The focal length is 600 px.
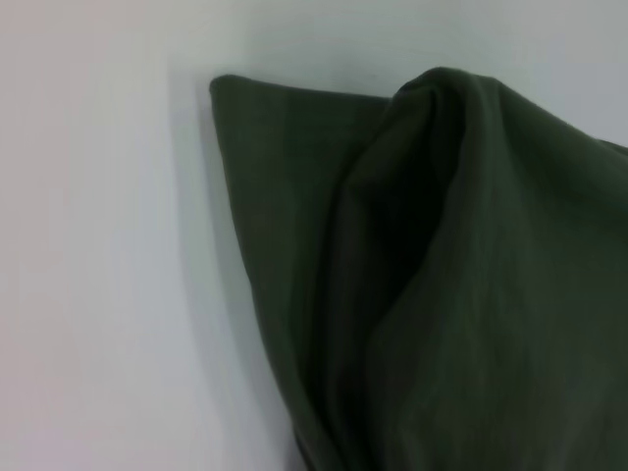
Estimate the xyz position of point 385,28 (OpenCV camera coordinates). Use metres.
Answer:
(0.030, -0.083, 0.236)

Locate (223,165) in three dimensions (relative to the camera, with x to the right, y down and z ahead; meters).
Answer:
(-0.026, -0.023, 0.187)

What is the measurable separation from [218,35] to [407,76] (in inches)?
3.10

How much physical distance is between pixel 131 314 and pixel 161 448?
0.038 meters

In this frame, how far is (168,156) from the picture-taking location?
18.3cm

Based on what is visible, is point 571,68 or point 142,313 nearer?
point 142,313

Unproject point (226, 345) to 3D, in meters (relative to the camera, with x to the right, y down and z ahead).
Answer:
(-0.024, 0.032, 0.180)

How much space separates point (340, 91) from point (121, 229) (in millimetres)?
95

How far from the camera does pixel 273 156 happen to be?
19.2 cm

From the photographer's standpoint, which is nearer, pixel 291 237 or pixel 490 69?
pixel 291 237

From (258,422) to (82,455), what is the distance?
5.0 centimetres

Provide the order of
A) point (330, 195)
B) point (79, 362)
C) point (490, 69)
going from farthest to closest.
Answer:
point (490, 69)
point (330, 195)
point (79, 362)

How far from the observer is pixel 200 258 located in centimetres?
18.2

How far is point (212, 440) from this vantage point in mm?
172

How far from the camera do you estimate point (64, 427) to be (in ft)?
0.507

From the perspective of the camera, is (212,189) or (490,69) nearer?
(212,189)

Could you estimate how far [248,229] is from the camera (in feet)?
0.604

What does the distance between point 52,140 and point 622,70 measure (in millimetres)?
276

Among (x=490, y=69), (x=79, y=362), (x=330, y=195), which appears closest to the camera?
(x=79, y=362)

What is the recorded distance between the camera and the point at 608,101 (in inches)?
11.69

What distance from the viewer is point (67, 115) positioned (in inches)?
6.74

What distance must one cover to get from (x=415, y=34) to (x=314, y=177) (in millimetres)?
86

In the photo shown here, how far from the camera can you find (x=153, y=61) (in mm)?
186
